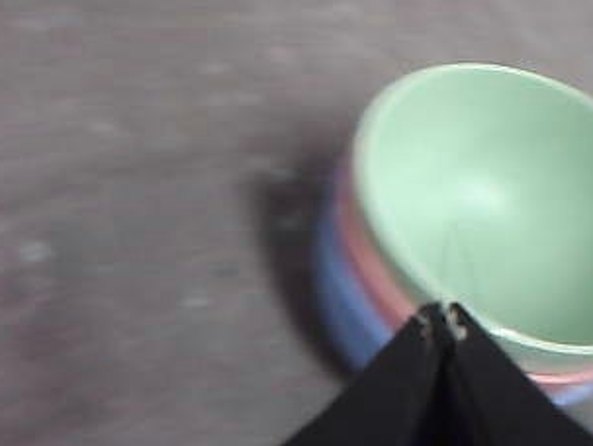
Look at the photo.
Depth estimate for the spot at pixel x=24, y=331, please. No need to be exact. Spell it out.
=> Thirty-eight centimetres
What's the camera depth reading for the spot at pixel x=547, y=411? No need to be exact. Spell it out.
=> Nine centimetres
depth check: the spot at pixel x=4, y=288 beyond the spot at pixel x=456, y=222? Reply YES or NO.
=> NO
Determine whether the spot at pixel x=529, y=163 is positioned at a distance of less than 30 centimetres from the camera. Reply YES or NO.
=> NO
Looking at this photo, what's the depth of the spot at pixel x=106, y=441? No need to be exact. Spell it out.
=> Thirty-six centimetres
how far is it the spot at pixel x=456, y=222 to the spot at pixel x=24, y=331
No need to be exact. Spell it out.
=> Twenty centimetres
